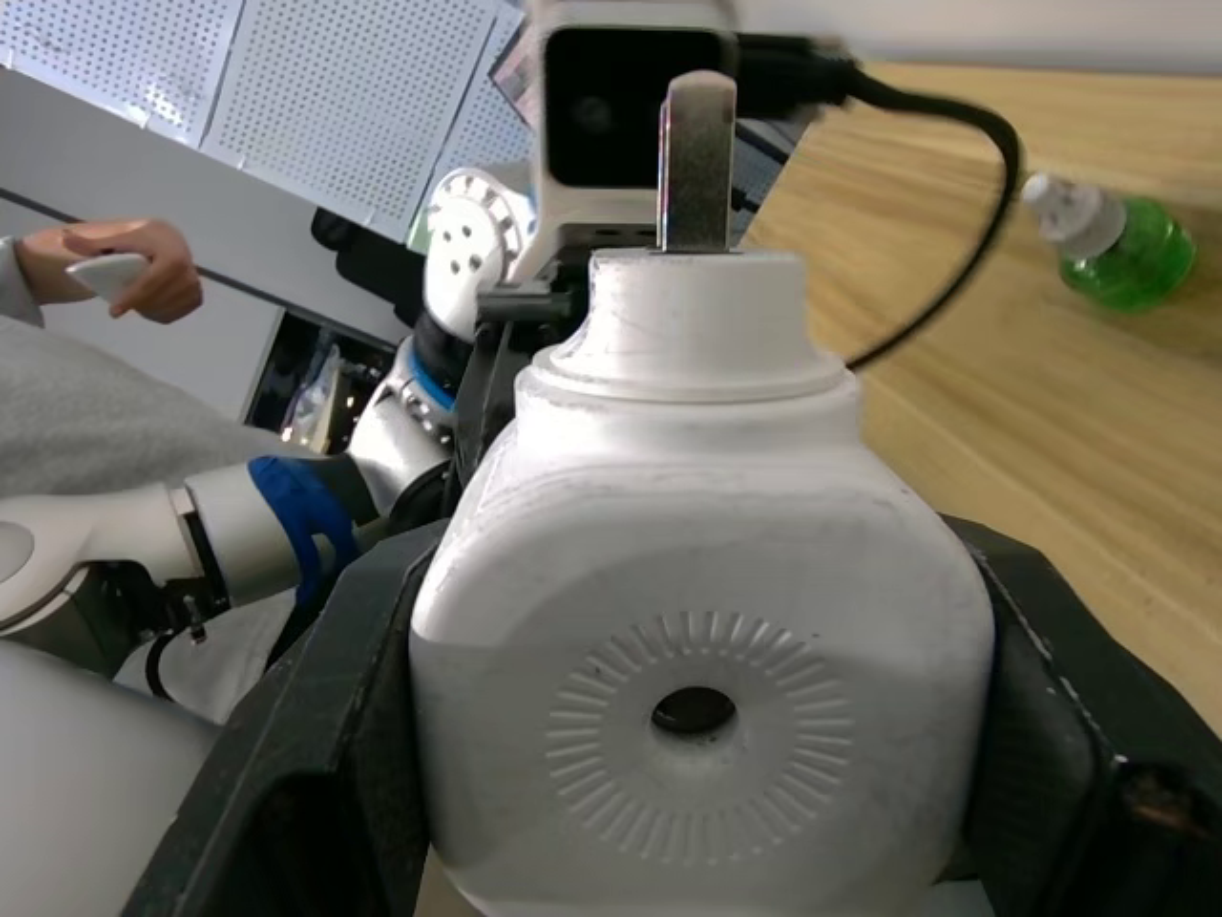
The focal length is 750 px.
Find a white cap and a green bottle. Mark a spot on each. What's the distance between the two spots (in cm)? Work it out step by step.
White cap: at (1083, 218), depth ~ 29.8 cm
Green bottle: at (1127, 253), depth ~ 30.7 cm
Gap in the image plane ~ 2.7 cm
Depth gap = 30.7 - 29.8 = 0.9 cm
Total distance = sqrt(gap in the image plane**2 + depth gap**2) = sqrt(2.7**2 + 0.9**2) = 2.8 cm
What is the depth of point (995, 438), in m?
0.364
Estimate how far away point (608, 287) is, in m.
0.071
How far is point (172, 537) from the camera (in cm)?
30.6
